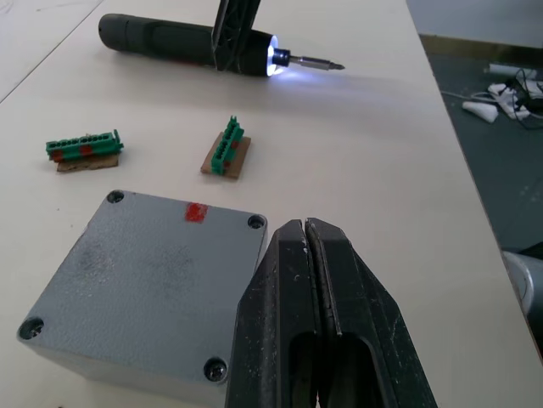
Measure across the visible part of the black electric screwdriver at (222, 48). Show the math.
Real span ≈ 20.9 cm
Endpoints: (98, 30), (340, 65)
Span in the image = √((340 − 98)² + (65 − 30)²) = 245 px
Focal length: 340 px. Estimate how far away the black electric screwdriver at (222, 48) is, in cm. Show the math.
Distance = focal length × real span ÷ span in the image = 340 × 20.9 ÷ 245 = 29.0 cm
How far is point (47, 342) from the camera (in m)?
0.099
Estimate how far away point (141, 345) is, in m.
0.099
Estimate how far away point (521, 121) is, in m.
1.269
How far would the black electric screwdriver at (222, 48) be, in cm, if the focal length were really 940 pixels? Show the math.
Distance = focal length × real span ÷ span in the image = 940 × 20.9 ÷ 245 = 80.2 cm
